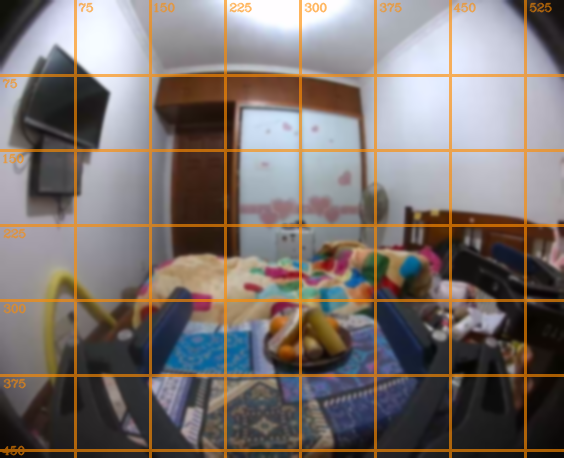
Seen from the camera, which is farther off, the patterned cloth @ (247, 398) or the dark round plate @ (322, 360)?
dark round plate
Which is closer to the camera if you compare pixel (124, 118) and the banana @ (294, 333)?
banana @ (294, 333)
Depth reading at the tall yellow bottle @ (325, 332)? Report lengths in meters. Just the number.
0.39
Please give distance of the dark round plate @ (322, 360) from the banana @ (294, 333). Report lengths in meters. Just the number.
0.08
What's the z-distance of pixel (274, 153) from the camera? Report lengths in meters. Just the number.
2.29
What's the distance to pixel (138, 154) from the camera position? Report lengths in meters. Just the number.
1.77
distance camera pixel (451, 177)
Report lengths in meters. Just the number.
1.21
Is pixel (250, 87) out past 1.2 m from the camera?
yep
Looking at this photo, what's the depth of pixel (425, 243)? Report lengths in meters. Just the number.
1.50
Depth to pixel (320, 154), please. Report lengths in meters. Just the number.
2.36
